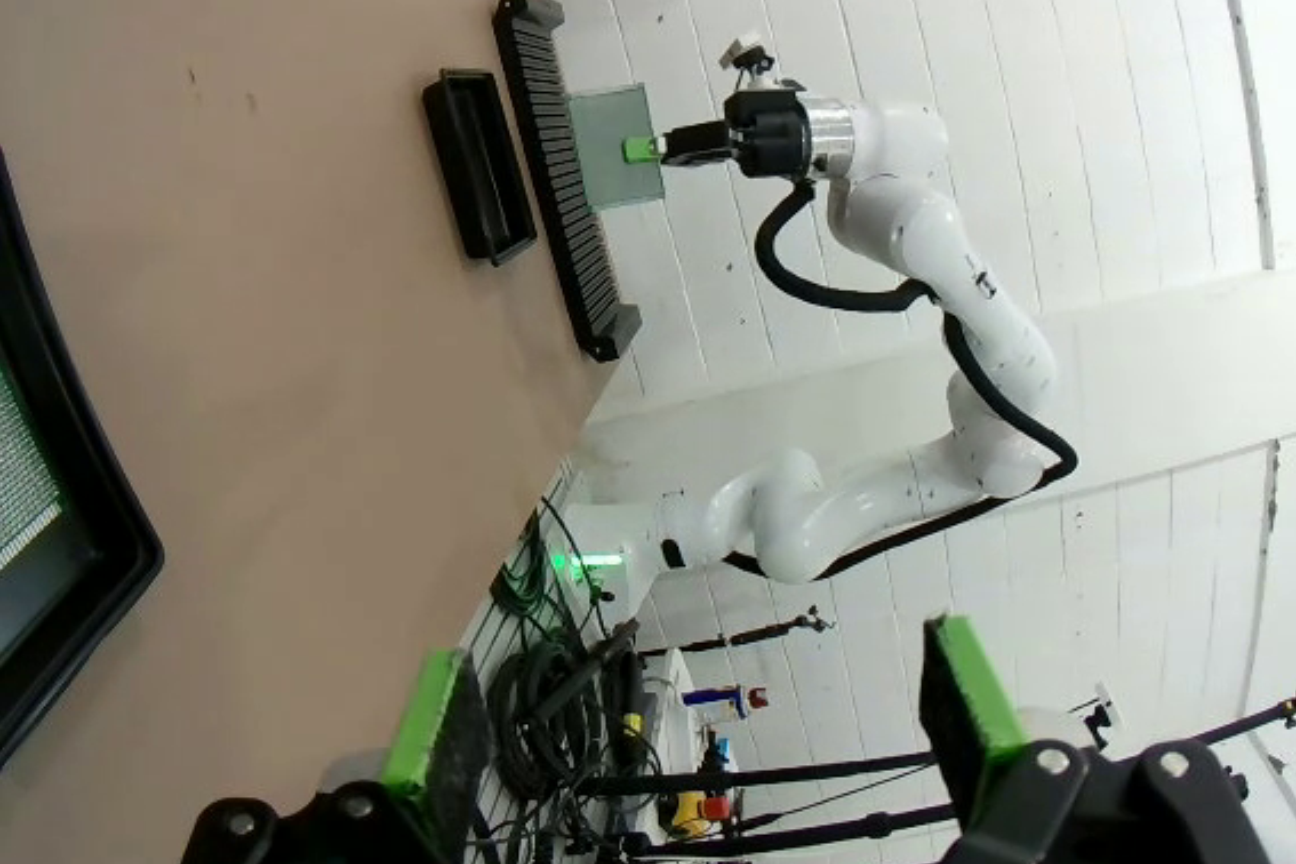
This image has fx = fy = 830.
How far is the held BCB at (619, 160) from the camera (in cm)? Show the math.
True size ≈ 11.9 cm
Opposite edges: (606, 89), (628, 204)
Size in the image = √((628 - 606)² + (204 - 89)²) = 117 px
Depth = focal length × true size / size in the image = 830 × 11.9 / 117 = 84.4 cm
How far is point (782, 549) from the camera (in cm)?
112.9
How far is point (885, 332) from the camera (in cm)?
223.2
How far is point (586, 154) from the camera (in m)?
0.795
